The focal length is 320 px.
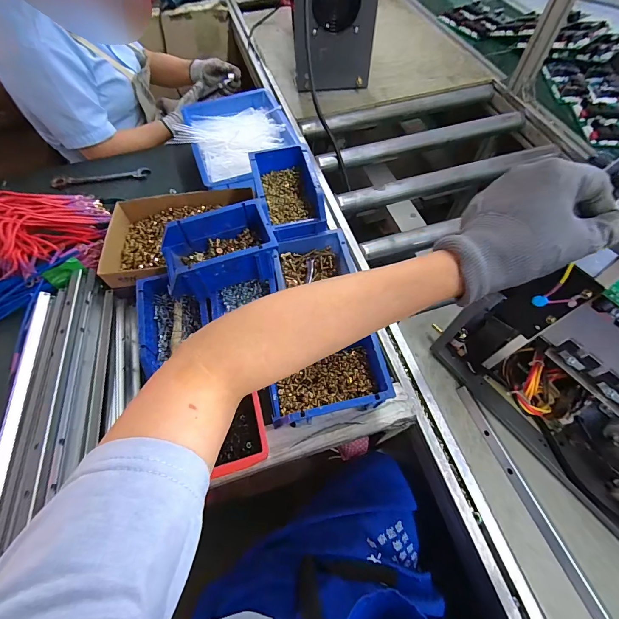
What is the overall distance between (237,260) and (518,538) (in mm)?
507

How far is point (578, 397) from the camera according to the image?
0.435 m

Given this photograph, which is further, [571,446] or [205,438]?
[571,446]

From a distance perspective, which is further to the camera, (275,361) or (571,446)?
(571,446)

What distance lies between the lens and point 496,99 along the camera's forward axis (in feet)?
3.118

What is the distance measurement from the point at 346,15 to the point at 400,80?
0.784 ft

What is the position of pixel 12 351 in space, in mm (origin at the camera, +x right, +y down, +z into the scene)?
(-457, 65, 499)

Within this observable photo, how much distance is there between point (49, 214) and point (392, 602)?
0.767m

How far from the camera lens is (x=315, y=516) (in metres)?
0.525

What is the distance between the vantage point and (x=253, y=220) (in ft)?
1.616

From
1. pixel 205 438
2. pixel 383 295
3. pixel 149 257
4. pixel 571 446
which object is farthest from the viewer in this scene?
pixel 149 257

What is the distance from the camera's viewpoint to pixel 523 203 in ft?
0.731

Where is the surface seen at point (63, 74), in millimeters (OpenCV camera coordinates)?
(-526, -502, 693)

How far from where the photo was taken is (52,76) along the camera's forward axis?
692 millimetres

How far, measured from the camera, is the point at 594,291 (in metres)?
0.306

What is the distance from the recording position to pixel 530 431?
0.465 meters

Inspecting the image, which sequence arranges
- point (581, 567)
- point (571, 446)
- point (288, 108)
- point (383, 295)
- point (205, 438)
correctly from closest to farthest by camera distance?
point (205, 438), point (383, 295), point (581, 567), point (571, 446), point (288, 108)

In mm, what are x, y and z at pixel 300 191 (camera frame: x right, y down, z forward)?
(-16, -211, 579)

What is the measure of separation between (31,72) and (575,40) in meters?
1.386

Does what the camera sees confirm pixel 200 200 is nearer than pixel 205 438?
No

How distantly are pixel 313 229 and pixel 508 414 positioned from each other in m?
0.407

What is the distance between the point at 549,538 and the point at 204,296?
55.0 cm

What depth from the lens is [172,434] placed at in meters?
0.192
